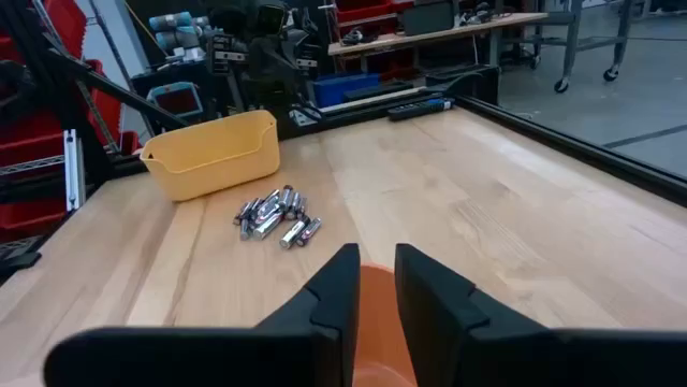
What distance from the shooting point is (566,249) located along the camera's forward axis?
0.996 ft

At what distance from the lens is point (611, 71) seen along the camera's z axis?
3379 millimetres

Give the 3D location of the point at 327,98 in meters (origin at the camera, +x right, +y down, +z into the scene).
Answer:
(-0.127, -0.726, 2.580)

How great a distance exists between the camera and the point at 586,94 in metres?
3.156

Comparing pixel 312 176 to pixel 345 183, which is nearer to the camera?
pixel 345 183

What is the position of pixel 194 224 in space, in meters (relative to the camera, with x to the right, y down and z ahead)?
(-0.199, 0.037, 0.458)

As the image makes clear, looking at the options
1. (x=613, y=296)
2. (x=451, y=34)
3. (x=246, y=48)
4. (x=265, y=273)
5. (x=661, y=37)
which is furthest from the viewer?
(x=661, y=37)

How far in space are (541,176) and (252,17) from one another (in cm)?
46.9

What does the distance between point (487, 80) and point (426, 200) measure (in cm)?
239.7

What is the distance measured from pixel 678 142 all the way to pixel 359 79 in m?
2.099

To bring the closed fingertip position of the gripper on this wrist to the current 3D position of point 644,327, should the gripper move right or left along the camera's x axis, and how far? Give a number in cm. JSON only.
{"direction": "right", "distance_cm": 19.0}

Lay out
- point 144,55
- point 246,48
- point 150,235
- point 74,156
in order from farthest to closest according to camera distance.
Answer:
point 144,55, point 74,156, point 246,48, point 150,235

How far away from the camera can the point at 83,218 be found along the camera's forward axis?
1.761 ft

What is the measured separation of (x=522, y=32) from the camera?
166.66 inches

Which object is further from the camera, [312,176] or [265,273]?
[312,176]

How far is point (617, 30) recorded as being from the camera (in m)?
3.427

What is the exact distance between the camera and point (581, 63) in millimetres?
4019

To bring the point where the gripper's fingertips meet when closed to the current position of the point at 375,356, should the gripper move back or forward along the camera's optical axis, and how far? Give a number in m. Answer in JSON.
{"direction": "forward", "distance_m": 0.124}

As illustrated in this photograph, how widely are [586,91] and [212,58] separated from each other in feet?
12.314

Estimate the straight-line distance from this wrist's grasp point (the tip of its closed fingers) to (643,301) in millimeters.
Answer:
252

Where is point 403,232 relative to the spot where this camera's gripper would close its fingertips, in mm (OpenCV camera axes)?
(51, 21, 259)

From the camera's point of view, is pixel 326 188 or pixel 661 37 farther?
pixel 661 37

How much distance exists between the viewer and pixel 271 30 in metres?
0.531

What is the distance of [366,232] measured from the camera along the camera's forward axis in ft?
1.243

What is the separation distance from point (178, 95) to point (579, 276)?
8.314ft

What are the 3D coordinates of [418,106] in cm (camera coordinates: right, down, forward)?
(14.6, -17.8, 69.3)

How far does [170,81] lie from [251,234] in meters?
2.332
